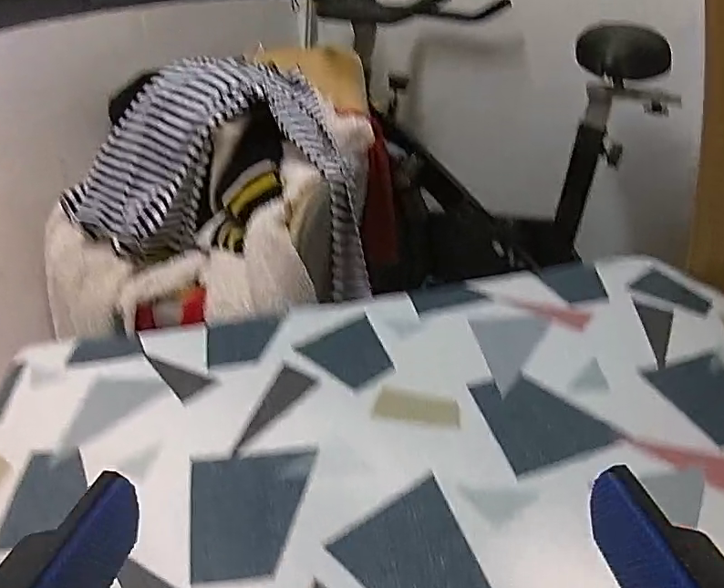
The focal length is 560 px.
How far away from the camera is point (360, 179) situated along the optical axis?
1028mm

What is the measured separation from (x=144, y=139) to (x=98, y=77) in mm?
295

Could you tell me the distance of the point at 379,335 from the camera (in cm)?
65.9

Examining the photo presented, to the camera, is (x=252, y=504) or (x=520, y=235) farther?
(x=520, y=235)

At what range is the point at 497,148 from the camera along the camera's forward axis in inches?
57.52

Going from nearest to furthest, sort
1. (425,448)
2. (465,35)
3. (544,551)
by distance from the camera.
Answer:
(544,551), (425,448), (465,35)

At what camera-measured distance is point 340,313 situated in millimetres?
723

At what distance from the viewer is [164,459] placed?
485 mm

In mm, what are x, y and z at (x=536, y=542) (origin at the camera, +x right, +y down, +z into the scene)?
(128, 181, 368)

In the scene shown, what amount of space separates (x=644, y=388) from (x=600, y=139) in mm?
715

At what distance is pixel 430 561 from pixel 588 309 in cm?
41.9

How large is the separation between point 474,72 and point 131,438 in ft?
4.203

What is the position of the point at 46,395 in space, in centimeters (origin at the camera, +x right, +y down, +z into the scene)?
(-37.3, 11.7, 58.1)

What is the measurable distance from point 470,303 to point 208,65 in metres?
0.675

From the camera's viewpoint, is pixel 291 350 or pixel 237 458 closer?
pixel 237 458

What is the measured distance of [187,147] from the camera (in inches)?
36.44

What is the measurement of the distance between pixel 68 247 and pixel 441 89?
41.57 inches

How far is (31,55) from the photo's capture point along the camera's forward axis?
94.4 centimetres

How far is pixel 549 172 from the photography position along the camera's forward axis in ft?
4.605

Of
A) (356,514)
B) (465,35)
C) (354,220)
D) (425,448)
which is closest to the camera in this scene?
(356,514)

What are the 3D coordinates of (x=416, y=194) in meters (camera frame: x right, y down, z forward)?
(0.133, -0.245, 1.364)

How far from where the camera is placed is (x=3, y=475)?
1.496 ft
